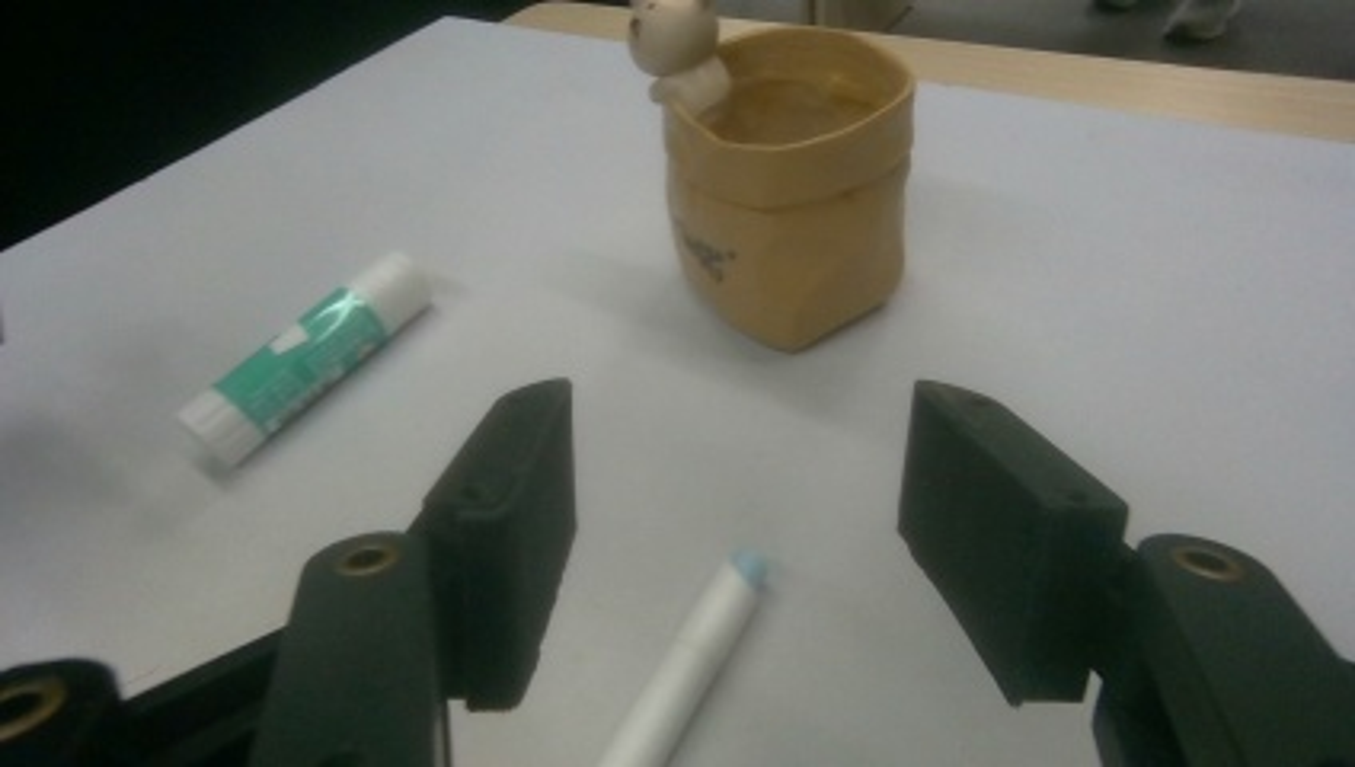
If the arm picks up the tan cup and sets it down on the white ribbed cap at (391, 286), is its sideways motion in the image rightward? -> No
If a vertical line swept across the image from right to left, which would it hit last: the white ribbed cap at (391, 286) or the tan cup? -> The white ribbed cap
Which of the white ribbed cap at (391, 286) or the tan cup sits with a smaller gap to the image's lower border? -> The white ribbed cap
